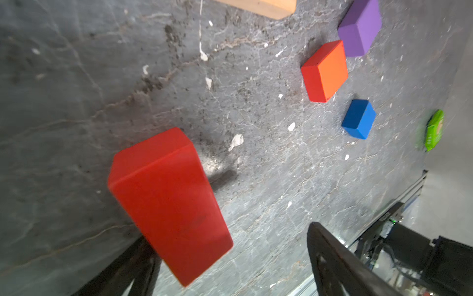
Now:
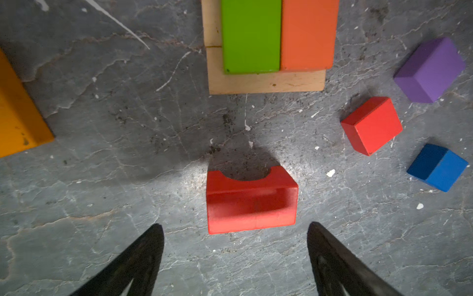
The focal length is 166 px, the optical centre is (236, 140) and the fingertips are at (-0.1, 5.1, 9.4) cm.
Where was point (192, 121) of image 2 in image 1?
[105, 24]
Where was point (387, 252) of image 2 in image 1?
[327, 204]
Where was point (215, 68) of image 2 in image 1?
out of view
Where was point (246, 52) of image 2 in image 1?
out of view
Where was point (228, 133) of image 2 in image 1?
[175, 59]
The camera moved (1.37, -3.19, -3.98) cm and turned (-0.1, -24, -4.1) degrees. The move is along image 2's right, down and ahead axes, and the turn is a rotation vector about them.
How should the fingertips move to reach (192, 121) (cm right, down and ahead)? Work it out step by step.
Match in image 1: (105, 24)
Lens distortion: small
With the camera's turn undone = (105, 24) rotated by (0.1, 24, 4.1) degrees = (200, 40)
Disparity in y = 40 - 121 = -81 px
Pixels from centre = 40 - 140 = -100 px
Depth = (focal length * move down - pixels from centre * move ahead) / disparity = (166 * (-3.19) - (-100) * (-3.98)) / (-81) = (-529.54 - 398) / (-81) = -927.54 / (-81) = 11.5 cm
Right of the camera = (x - centre x) * depth / focal length = (192 - 236) * 11.5 / 166 = -3.0 cm
Down from the camera = (y - centre y) * depth / focal length = (121 - 140) * 11.5 / 166 = -1.3 cm
From the fingertips = (right, down, depth) - fingertips = (-3.0, -1.3, 11.5) - (-0.1, 5.1, 9.4) = (-2.9, -6.4, 2.1) cm
Is that point where the fingertips would close? no
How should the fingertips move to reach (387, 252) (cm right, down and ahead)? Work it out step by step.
Match in image 1: (327, 204)
Lens distortion: small
With the camera's turn undone = (327, 204) rotated by (0.1, 24, 4.1) degrees = (445, 244)
Disparity in x = 445 - 387 = 58 px
Pixels from centre = 445 - 236 = 209 px
Depth = (focal length * move right - pixels from centre * move ahead) / disparity = (166 * 1.37 - 209 * (-3.98)) / 58 = (227.42 - (-831.82)) / 58 = 1059.24 / 58 = 18.3 cm
Right of the camera ≈ 16.7 cm
Down from the camera ≈ 11.7 cm
From the fingertips = (right, down, depth) - fingertips = (16.7, 11.7, 18.3) - (-0.1, 5.1, 9.4) = (16.8, 6.6, 8.9) cm
Is that point where the fingertips would close? no
